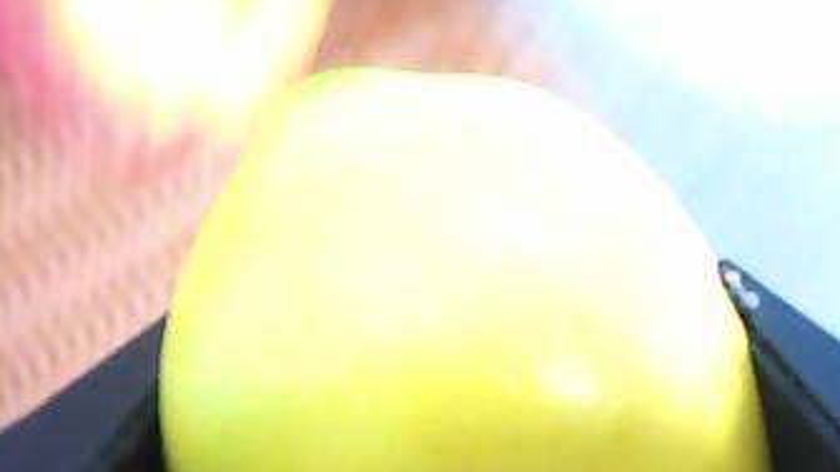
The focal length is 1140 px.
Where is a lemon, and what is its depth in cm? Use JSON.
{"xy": [462, 387], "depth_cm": 8.6}
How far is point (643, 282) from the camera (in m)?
0.095
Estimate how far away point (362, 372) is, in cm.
8.7
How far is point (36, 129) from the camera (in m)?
0.276
